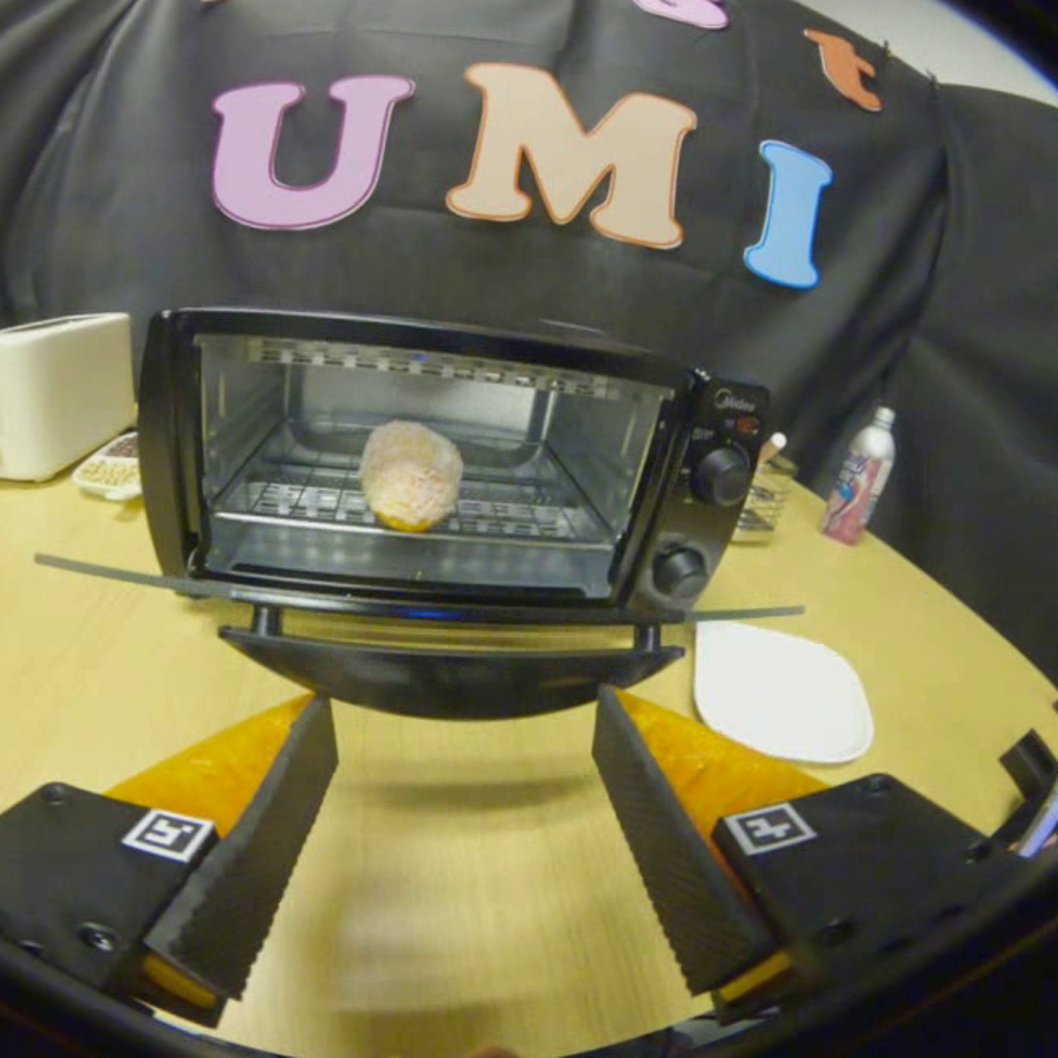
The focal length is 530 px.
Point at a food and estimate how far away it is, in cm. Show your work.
Location: (406, 457)
Opposite edges: (361, 469), (460, 484)
Size in pixels = √((460 - 361)² + (484 - 469)²) = 100 px
Physical size ≈ 5.5 cm
Distance = focal length · physical size / size in pixels = 530 · 5.5 / 100 = 29.1 cm
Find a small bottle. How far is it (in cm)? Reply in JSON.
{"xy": [867, 465], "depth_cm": 49.5}
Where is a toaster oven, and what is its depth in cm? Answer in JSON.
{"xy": [600, 437], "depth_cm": 35.8}
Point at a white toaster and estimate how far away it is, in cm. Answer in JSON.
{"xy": [47, 392], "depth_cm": 37.1}
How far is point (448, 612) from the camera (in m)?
0.301
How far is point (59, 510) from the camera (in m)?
0.375
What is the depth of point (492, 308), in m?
0.685
